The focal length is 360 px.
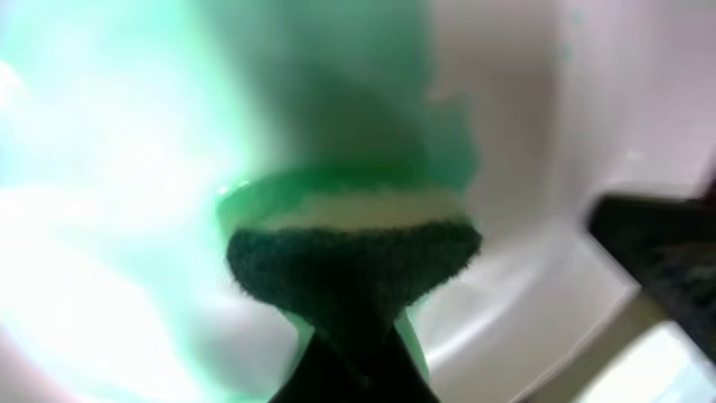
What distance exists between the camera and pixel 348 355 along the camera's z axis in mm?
75

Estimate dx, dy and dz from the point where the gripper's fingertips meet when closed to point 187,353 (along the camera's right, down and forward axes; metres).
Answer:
(-0.047, 0.008, 0.006)

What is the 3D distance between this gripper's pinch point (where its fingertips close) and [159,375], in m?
0.058

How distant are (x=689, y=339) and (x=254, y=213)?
130 millimetres

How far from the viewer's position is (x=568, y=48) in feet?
0.288

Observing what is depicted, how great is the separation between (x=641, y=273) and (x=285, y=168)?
4.44 inches

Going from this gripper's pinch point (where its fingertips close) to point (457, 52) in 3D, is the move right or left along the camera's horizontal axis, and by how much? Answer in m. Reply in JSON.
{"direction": "right", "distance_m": 0.023}

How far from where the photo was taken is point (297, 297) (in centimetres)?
7.9

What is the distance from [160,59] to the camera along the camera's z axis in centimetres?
6.4

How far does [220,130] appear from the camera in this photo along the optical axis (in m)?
0.073

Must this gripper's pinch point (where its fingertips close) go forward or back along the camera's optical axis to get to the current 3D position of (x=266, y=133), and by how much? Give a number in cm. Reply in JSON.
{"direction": "back", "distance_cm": 1.9}

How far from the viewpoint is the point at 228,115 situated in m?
0.072

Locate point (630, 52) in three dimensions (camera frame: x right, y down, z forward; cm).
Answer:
(7.2, -4.0, 9.5)

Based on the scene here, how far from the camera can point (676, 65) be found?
0.105 metres

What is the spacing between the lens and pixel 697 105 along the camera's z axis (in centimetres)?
11.9

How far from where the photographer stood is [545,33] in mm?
84

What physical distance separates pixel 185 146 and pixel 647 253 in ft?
0.434

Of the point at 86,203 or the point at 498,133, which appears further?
the point at 498,133

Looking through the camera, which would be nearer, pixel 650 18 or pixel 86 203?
pixel 86 203

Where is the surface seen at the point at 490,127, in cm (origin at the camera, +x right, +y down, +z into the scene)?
(3.4, -1.9, 9.2)

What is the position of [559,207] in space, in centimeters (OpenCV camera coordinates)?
(6.7, 0.2, 12.0)

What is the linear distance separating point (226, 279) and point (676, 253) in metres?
0.129

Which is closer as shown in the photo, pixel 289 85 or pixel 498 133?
pixel 289 85

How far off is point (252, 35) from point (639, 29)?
9.7cm

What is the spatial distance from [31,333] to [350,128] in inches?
3.35
